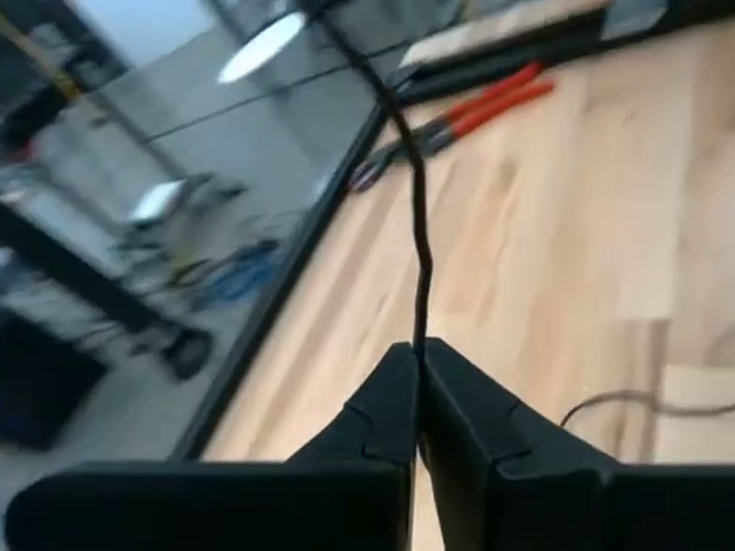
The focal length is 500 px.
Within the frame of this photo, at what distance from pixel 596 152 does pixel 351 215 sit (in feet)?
0.898

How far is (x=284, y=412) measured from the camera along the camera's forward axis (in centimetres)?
44.7

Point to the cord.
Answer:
[420, 230]

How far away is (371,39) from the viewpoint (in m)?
3.174

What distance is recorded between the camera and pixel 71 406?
2.286 m

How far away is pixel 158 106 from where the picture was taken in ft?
15.130

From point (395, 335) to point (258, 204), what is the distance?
7.700 feet

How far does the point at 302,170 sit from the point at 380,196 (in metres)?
2.123

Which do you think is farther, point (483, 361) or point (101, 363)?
point (101, 363)

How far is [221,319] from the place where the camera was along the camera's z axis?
2.133 metres

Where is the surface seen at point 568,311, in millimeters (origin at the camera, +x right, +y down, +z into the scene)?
(145, 26, 353)

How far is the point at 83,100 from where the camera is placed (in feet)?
8.166

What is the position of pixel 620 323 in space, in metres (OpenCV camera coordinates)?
(0.169, 0.032, 0.326)

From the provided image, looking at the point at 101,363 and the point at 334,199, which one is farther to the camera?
the point at 101,363

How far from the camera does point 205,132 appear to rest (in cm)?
395.3

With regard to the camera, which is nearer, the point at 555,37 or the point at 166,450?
the point at 555,37

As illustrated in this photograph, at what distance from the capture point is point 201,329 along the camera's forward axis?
2113 millimetres

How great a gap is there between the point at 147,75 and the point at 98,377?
130.86 inches
